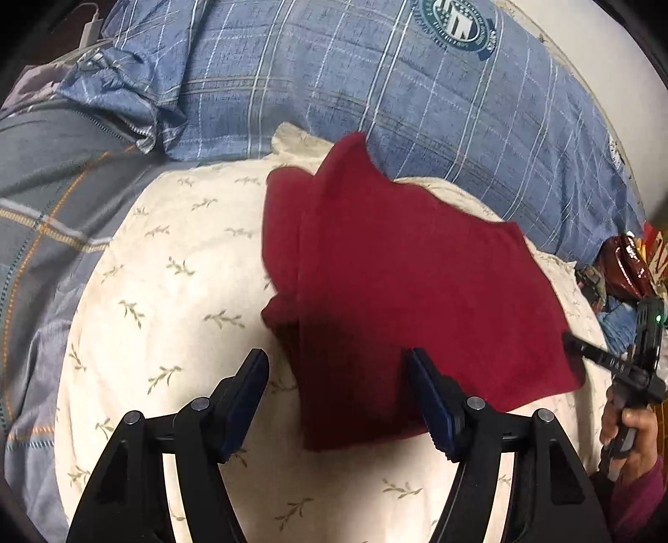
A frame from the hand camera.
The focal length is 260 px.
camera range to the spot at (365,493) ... 110 mm
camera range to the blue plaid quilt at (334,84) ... 257 mm
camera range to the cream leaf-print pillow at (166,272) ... 155 mm
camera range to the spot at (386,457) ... 127 mm
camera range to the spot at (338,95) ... 265 mm
